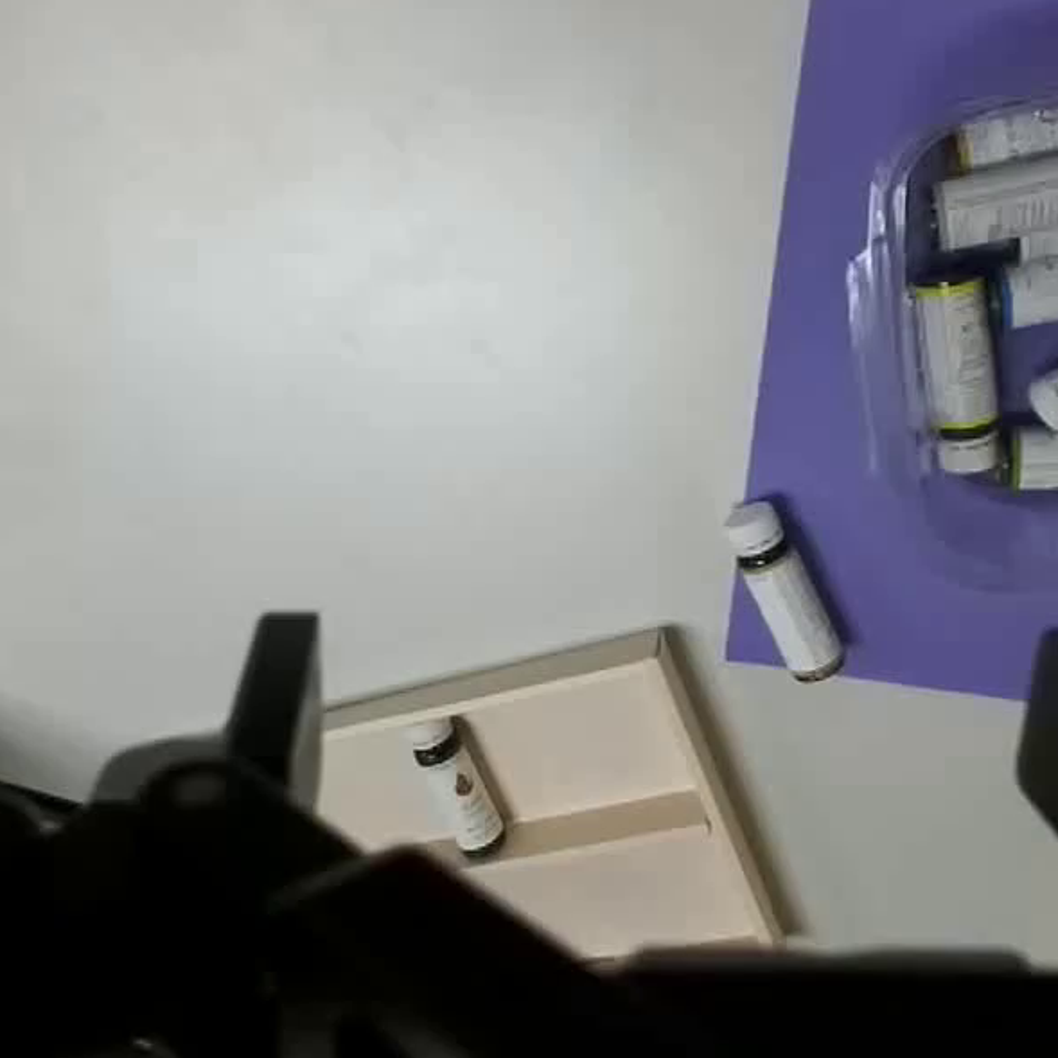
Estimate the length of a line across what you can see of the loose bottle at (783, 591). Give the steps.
True span ≈ 8.5 cm
Edge pixels: (740, 503), (826, 678)
Span in pixels = √((826 - 740)² + (678 - 503)²) = 195 px
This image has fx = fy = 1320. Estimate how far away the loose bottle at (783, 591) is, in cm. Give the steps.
Distance from the camera = focal length · true span / span in pixels = 1320 · 8.5 / 195 = 57.5 cm
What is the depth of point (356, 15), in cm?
50.6
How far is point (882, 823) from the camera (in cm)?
60.8
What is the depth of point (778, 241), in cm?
50.6
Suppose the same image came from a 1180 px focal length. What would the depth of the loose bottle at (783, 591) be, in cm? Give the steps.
Distance from the camera = focal length · true span / span in pixels = 1180 · 8.5 / 195 = 51.4 cm
